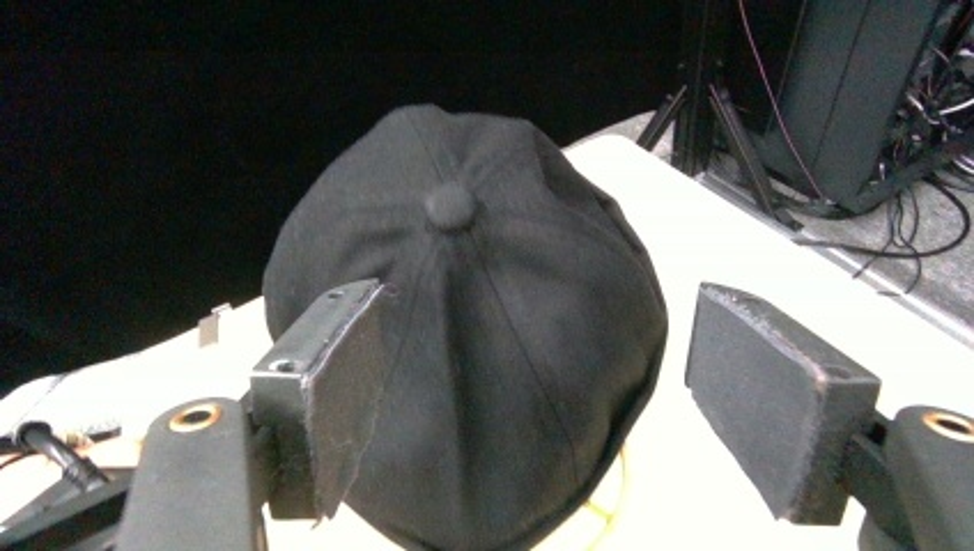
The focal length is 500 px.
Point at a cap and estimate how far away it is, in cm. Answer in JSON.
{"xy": [472, 334], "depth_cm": 16.3}
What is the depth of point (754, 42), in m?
1.210
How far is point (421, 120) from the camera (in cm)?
18.9
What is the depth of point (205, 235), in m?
1.103
